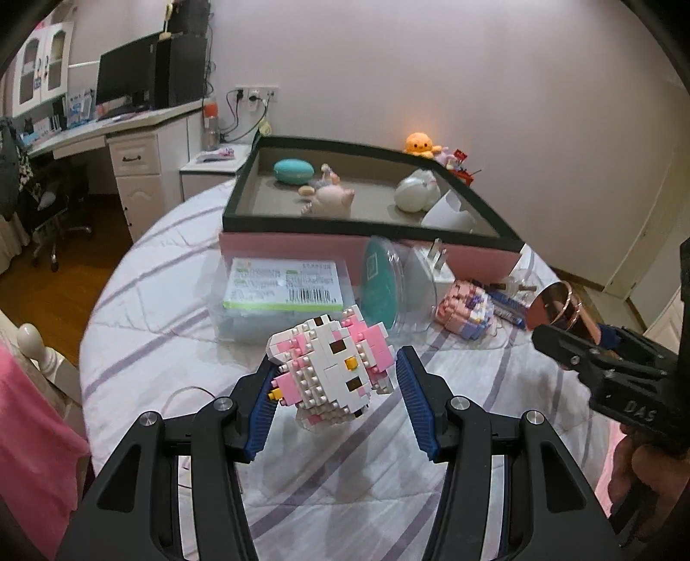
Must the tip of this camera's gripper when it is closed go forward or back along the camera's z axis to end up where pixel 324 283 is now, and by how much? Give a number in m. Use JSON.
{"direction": "forward", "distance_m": 0.036}

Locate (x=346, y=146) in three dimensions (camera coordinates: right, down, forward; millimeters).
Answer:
(11, -197, 347)

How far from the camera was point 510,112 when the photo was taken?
40.26 inches

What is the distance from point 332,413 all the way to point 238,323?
81 millimetres

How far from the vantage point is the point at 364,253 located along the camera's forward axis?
0.192 meters

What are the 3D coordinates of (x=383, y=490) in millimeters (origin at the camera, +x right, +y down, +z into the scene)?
(23, 106, 106)

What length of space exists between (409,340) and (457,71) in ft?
4.775

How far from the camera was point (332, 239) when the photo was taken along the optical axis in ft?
0.597

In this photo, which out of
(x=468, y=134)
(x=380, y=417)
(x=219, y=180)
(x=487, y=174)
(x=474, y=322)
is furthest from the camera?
(x=487, y=174)

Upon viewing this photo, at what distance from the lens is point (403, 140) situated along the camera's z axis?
1.228m

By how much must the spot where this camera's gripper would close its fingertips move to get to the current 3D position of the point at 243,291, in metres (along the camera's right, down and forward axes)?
(-0.055, -0.031, 0.019)

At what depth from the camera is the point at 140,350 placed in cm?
13.3

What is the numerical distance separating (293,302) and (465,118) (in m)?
1.488

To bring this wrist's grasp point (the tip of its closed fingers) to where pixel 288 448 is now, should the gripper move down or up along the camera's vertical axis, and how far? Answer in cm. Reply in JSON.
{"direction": "down", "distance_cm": 4.9}

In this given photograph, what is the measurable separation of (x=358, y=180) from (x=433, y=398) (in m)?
0.351

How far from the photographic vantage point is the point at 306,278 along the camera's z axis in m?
0.167

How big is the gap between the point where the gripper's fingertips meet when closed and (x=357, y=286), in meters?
0.090

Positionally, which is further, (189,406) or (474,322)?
(474,322)

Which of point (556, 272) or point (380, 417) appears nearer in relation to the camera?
point (380, 417)

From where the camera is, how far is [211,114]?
102.0 centimetres

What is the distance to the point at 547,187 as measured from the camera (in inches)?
50.74

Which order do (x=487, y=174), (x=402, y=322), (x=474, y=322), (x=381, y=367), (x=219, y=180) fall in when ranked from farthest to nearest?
1. (x=487, y=174)
2. (x=219, y=180)
3. (x=474, y=322)
4. (x=402, y=322)
5. (x=381, y=367)

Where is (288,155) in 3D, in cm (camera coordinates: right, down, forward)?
(-7.0, -18.0, 33.8)

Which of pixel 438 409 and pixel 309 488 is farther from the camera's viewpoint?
pixel 309 488

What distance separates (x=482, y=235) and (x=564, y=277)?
8.174 feet

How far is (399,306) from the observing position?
0.152 metres

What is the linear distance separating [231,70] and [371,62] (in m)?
0.710
